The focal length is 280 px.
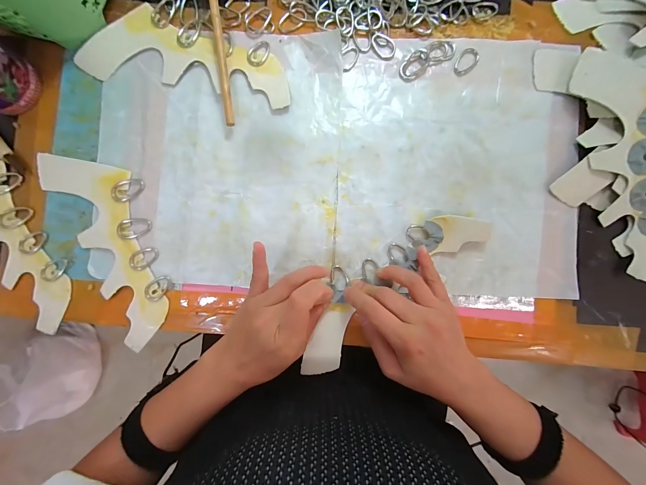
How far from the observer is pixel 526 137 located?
0.304 meters

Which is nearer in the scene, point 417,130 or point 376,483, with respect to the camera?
point 376,483

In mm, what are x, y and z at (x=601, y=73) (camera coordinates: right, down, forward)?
(270, -164, 276)

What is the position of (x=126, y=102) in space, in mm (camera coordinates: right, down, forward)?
(-213, -152, 308)

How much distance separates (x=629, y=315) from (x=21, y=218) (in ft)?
2.160

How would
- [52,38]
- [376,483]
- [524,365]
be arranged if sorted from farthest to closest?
[524,365] → [52,38] → [376,483]

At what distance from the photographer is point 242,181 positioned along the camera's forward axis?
0.987ft

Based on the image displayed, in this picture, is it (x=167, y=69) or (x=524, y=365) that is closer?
(x=167, y=69)

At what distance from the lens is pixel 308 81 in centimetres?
30.4

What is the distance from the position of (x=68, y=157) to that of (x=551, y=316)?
53.9 centimetres

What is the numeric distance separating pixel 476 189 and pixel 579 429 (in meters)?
1.375

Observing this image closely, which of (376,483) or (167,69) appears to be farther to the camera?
(167,69)

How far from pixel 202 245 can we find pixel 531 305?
354mm

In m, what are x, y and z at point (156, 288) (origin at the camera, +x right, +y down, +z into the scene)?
(-0.176, 0.049, 0.301)

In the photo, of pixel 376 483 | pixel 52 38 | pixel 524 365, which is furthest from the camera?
pixel 524 365

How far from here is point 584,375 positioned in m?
1.049

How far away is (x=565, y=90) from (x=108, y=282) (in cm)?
51.7

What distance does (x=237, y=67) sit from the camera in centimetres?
30.1

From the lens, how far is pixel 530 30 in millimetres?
309

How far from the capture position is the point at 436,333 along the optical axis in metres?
0.244

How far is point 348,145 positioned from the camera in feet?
0.990

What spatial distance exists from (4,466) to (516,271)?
1.841 metres

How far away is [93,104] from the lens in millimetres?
306
